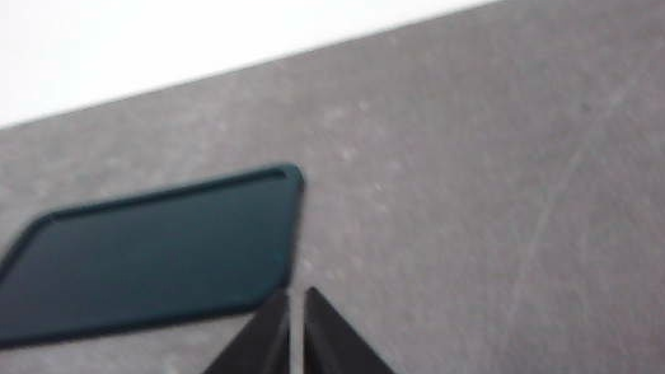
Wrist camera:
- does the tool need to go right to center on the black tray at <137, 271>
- no
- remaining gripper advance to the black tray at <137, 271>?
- approx. 0.269 m
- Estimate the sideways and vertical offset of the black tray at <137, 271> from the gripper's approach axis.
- left: 0.117 m, down: 0.154 m
